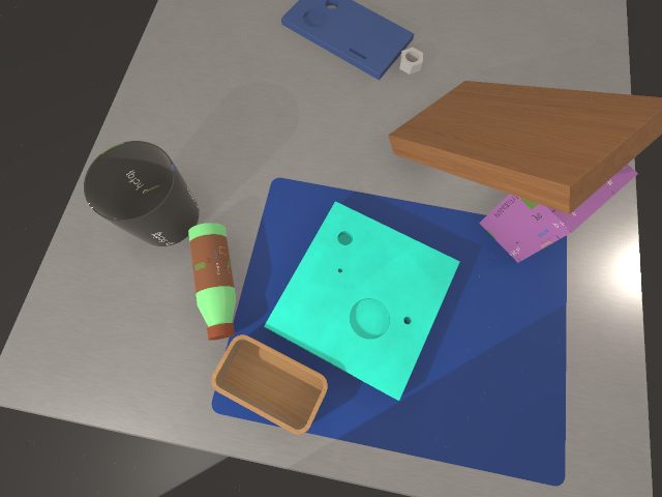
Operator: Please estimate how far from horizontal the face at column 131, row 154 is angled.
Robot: 88°.
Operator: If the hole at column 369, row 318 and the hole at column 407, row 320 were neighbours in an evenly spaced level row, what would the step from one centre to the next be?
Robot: 45 mm.
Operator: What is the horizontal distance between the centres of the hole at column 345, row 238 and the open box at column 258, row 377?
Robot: 192 mm.
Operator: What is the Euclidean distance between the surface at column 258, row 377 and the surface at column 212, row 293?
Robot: 112 mm.
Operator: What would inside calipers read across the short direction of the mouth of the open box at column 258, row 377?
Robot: 56 mm.
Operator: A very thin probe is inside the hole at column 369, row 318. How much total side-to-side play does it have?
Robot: 48 mm.
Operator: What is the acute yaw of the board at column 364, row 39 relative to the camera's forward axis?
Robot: 57°.
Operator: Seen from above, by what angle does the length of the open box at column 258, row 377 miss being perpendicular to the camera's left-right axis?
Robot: 66°.
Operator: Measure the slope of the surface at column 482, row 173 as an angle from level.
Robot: 90°.
